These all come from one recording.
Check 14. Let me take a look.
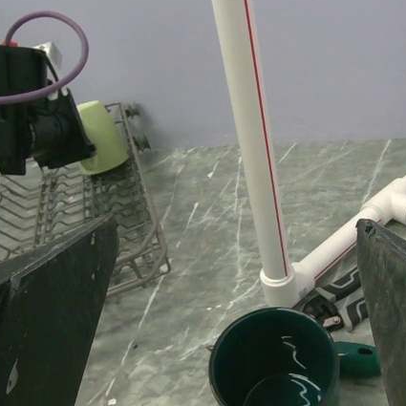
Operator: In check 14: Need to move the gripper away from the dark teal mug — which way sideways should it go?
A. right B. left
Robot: B
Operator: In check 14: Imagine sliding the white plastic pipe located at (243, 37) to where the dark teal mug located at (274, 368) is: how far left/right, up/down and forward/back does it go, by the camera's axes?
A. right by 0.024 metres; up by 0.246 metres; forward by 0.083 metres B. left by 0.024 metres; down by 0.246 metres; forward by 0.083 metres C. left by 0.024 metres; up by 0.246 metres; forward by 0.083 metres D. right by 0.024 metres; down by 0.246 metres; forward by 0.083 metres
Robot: D
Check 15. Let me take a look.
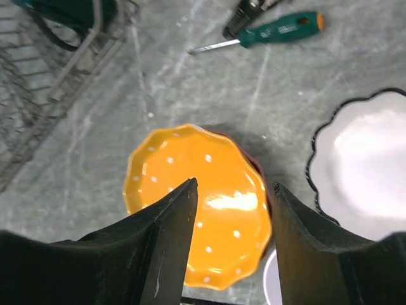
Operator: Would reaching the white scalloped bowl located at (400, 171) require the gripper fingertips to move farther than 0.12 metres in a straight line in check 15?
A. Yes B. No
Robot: A
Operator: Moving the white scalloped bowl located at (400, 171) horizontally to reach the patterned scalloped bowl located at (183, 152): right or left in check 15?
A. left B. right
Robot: A
